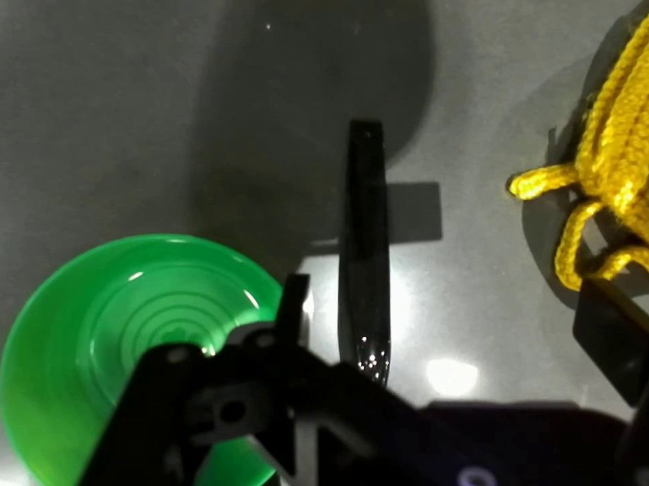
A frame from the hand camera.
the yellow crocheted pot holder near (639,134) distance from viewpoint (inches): 9.2
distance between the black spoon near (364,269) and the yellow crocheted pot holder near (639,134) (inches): 5.9
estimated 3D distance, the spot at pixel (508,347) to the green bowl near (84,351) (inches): 8.5
